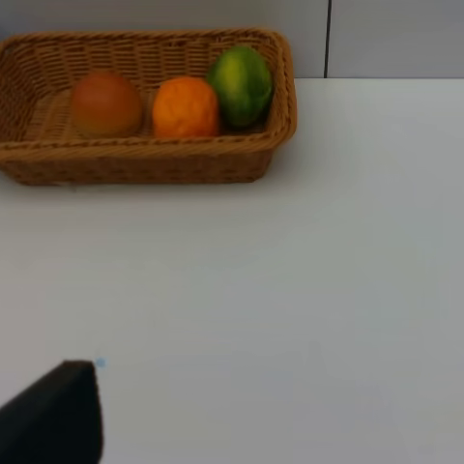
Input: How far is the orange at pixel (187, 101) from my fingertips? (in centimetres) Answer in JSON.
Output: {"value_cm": 41.3}
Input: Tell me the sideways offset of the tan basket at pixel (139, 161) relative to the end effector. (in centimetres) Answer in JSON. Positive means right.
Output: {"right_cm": -13.3}
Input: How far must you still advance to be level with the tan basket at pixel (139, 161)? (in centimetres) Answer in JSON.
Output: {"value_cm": 38.6}
